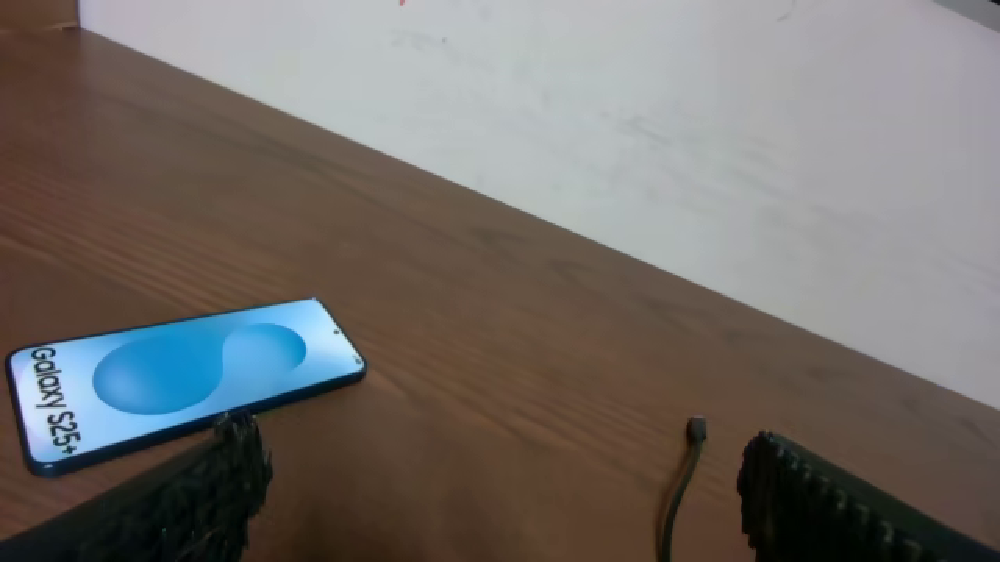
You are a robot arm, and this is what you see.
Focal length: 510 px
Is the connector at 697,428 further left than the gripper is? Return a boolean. false
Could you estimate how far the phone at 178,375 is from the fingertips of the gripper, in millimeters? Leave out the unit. 239
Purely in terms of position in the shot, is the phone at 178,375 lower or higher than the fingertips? higher
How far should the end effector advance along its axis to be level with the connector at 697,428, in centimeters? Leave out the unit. 23.1
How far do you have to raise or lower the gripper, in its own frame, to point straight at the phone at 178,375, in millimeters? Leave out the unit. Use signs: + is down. 88
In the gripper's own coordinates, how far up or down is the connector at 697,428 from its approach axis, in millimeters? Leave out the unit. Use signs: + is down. 203
